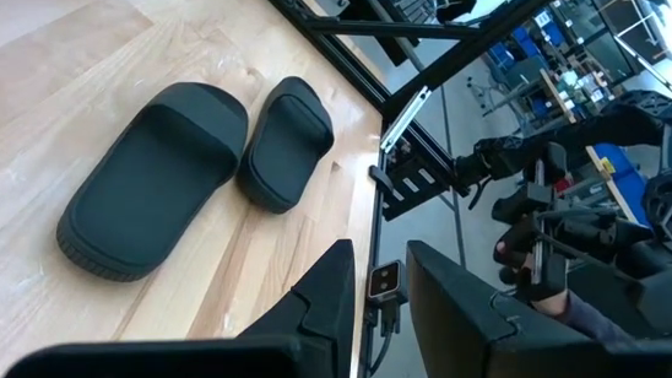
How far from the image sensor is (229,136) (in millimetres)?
365

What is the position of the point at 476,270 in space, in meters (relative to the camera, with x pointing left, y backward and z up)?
(-1.007, -2.828, -0.584)

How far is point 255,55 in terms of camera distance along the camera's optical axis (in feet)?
1.916

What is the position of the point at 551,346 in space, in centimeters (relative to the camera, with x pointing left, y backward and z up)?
(-2.5, -4.5, -1.8)

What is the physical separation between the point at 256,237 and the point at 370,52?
694mm

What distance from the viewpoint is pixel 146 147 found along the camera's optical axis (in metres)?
0.327

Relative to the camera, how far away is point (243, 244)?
394 mm

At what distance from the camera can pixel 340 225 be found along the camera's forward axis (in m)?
0.528

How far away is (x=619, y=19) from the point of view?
4.448 metres

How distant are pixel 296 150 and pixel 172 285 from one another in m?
0.217

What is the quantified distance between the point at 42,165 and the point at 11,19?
5.61 inches

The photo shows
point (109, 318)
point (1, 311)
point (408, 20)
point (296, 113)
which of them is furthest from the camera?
point (408, 20)

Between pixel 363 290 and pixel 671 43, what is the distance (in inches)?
215.99

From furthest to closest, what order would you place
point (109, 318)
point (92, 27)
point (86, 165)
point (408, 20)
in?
point (408, 20) > point (92, 27) > point (86, 165) > point (109, 318)

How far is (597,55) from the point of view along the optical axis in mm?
4470

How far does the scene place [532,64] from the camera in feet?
15.160

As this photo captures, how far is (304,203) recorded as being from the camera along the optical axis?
1.627ft

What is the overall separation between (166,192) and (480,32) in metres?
0.611

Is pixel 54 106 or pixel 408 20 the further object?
pixel 408 20

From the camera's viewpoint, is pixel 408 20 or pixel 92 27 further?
pixel 408 20

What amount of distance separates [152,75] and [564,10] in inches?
214.51

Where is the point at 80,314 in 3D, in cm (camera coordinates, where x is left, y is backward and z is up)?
(17.0, -26.6, -8.3)

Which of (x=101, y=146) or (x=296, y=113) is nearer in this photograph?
(x=101, y=146)
